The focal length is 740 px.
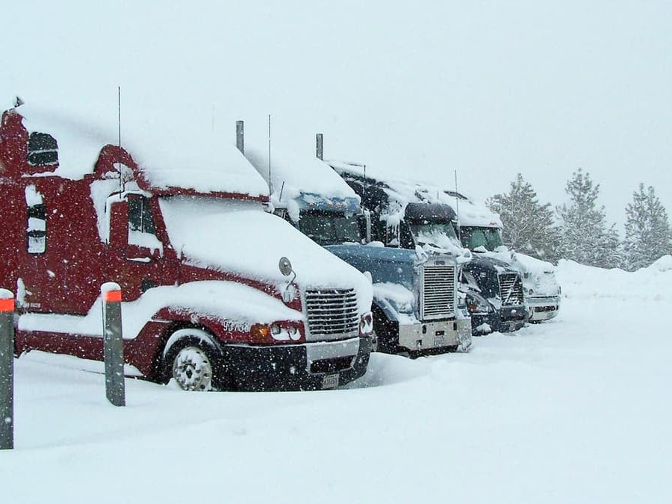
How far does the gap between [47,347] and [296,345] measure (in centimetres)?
310

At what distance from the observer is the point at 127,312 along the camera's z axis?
7932mm

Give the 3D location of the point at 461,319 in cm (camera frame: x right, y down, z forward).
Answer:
(198, 106, 1153)

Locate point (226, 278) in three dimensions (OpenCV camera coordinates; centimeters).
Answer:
(-111, 26, 753)

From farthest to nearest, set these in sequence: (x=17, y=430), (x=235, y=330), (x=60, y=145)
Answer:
(x=60, y=145), (x=235, y=330), (x=17, y=430)

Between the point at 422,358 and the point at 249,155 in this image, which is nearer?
the point at 422,358

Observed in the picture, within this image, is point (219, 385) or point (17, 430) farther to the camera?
point (219, 385)

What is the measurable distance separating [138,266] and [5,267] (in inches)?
84.0

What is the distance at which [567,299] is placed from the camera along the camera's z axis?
25.3 metres

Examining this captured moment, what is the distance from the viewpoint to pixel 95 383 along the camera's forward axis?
7.28 m

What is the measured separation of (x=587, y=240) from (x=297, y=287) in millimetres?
63245

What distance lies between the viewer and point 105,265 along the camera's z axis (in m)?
8.19

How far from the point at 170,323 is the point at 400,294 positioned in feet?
13.9

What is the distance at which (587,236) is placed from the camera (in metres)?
66.6

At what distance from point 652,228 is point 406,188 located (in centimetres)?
6316

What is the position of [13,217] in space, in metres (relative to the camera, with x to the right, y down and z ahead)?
(-3.83, -0.41, 8.93)

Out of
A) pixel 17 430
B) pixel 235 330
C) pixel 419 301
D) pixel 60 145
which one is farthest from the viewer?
pixel 419 301

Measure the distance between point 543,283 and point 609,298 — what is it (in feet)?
27.9

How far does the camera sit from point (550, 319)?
56.1 ft

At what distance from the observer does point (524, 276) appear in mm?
16621

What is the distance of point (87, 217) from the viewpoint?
27.3 ft

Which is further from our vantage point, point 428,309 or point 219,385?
point 428,309

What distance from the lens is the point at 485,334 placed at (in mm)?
14261
